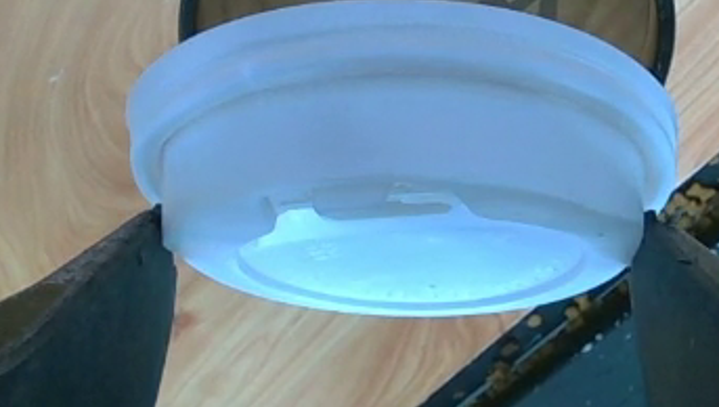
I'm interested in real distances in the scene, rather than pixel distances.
Question: Report the point-to-point distance between the point at (288, 231) and the point at (543, 139).
Answer: Approx. 3.7 centimetres.

Question: Please tell me the depth of the point at (506, 152) as seen from the camera.
Answer: Approx. 11.1 centimetres.

Question: Looking at this photo, what's the depth of the point at (288, 231)?
Answer: Approx. 12.5 centimetres.

